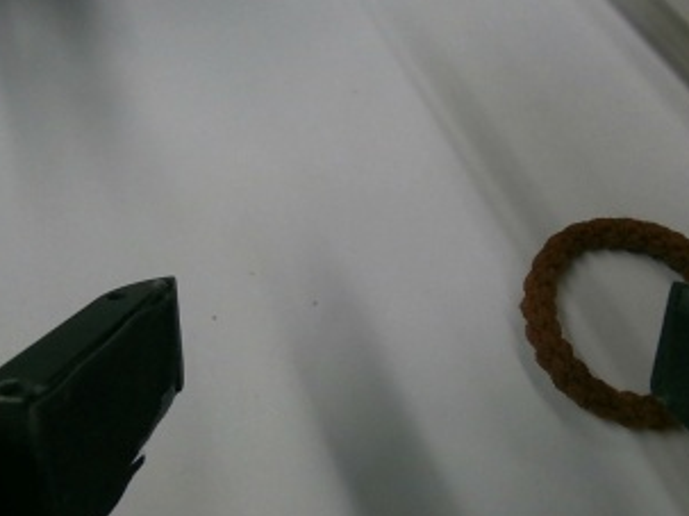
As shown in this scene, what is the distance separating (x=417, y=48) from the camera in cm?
16.8

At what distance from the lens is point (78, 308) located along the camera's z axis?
0.525 ft

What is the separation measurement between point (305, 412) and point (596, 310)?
8.2 centimetres

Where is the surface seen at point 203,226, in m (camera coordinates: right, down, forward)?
(-0.045, -0.010, 0.161)

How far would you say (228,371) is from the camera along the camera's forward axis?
14.3cm

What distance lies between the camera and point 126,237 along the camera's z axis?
16.6 centimetres

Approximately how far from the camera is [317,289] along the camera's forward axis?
14.6 centimetres

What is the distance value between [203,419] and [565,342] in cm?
9.9

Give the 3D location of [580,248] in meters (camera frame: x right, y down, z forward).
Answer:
(0.064, -0.002, 0.132)

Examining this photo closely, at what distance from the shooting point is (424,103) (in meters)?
0.160

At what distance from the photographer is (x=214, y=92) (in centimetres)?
18.0

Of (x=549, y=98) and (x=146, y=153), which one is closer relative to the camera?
(x=549, y=98)

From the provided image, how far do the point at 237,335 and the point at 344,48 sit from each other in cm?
10.5

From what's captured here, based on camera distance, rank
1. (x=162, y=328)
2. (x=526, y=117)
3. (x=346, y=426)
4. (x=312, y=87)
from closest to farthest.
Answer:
1. (x=162, y=328)
2. (x=346, y=426)
3. (x=526, y=117)
4. (x=312, y=87)

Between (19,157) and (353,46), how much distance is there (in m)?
0.130

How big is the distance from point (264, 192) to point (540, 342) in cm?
9.4

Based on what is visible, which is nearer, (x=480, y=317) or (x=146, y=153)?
(x=480, y=317)

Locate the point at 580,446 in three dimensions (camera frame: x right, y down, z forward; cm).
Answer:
(5.8, 4.6, 11.8)

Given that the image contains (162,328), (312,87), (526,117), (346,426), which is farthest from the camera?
(312,87)

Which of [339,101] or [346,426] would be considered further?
[339,101]

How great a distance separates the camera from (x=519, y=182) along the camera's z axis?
14.4 cm

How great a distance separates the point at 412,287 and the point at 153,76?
0.422 ft

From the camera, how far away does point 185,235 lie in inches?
6.36
